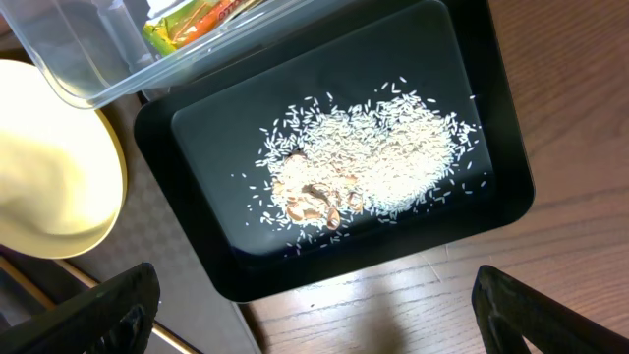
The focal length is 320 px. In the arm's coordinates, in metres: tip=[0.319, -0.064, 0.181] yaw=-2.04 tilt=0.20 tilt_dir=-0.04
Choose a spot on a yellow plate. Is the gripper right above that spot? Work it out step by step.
Yellow plate: at (62, 158)
Going straight down, the gripper lands at: (331, 163)
Error right in the image ≈ -0.257 m
Error up in the image ≈ -0.004 m
Image right, in the arm's axes = (cos(yaw), sin(yaw)) = (cos(-2.04), sin(-2.04)) = (-0.452, -0.892)
Image up, in the arm's axes = (-sin(yaw), cos(yaw)) = (0.892, -0.452)
Move = error right * image right + error up * image up = -0.257 * (-0.452, -0.892) + (-0.004) * (0.892, -0.452) = (0.113, 0.231) m
New position = tip + move = (0.319, -0.064) + (0.113, 0.231) = (0.432, 0.167) m
Distance to move = sqrt(0.113^2 + 0.231^2) = 0.257 m
Lined up (within 0.02 m)? 0.257 >= 0.02, so no
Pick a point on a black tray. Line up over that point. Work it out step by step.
Black tray: at (425, 40)
Going straight down, the gripper lands at: (331, 163)
Error right in the image ≈ 0.070 m
Error up in the image ≈ 0.099 m
Image right, in the arm's axes = (cos(yaw), sin(yaw)) = (cos(-2.04), sin(-2.04)) = (-0.452, -0.892)
Image up, in the arm's axes = (-sin(yaw), cos(yaw)) = (0.892, -0.452)
Move = error right * image right + error up * image up = 0.070 * (-0.452, -0.892) + 0.099 * (0.892, -0.452) = (0.057, -0.107) m
New position = tip + move = (0.319, -0.064) + (0.057, -0.107) = (0.376, -0.171) m
Distance to move = sqrt(0.057^2 + (-0.107)^2) = 0.121 m
Lined up already (within 0.02 m)? 0.121 >= 0.02, so no
